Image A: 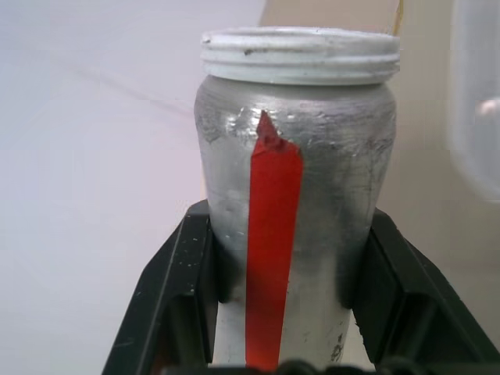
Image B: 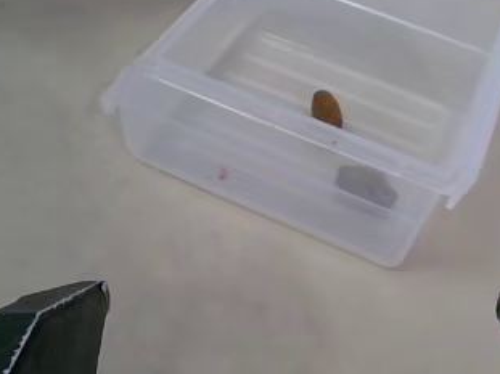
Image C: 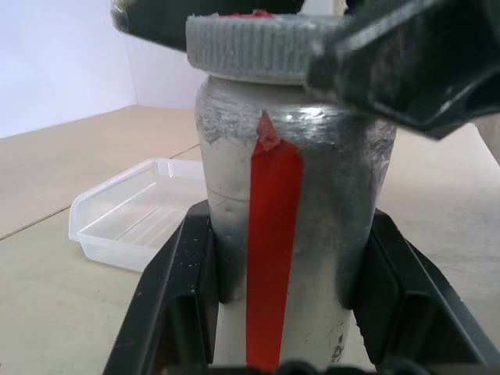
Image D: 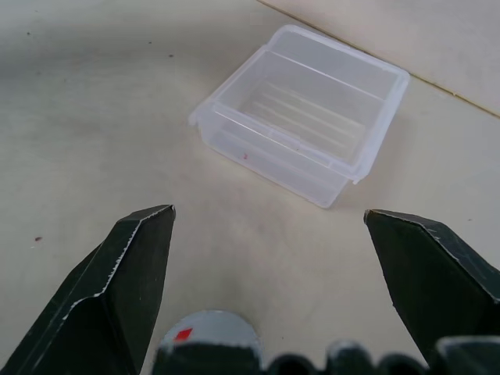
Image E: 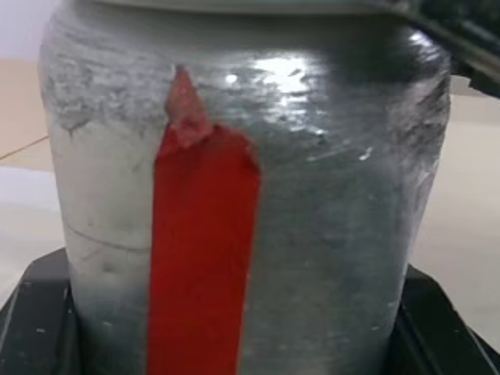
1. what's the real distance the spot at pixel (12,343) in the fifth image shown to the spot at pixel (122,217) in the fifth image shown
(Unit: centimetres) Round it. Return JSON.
{"result_cm": 2}
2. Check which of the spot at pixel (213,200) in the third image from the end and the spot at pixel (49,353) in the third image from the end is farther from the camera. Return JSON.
{"result": "spot at pixel (49,353) in the third image from the end"}
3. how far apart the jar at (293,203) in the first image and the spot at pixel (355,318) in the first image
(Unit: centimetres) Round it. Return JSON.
{"result_cm": 4}
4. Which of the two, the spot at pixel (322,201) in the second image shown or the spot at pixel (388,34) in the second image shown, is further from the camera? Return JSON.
{"result": "spot at pixel (388,34) in the second image shown"}
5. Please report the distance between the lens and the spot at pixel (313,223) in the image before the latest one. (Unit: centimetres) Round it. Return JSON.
{"result_cm": 19}
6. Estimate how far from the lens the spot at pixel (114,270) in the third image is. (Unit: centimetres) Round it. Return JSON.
{"result_cm": 21}
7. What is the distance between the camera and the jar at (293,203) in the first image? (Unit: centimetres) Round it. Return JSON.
{"result_cm": 6}
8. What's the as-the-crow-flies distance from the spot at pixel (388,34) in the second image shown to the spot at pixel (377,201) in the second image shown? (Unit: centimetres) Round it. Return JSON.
{"result_cm": 9}
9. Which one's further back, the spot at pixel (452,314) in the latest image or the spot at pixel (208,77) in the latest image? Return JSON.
{"result": "spot at pixel (452,314) in the latest image"}
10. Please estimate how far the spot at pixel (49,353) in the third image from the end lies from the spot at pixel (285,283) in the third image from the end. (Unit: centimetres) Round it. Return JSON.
{"result_cm": 15}
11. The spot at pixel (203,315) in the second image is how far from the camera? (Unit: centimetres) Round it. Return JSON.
{"result_cm": 18}
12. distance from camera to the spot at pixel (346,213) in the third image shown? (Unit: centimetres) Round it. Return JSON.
{"result_cm": 6}
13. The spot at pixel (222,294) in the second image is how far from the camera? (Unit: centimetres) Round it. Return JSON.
{"result_cm": 19}
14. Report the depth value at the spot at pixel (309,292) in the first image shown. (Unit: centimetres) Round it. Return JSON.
{"result_cm": 7}
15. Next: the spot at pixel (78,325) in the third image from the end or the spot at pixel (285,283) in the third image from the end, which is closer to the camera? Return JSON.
{"result": "spot at pixel (285,283) in the third image from the end"}
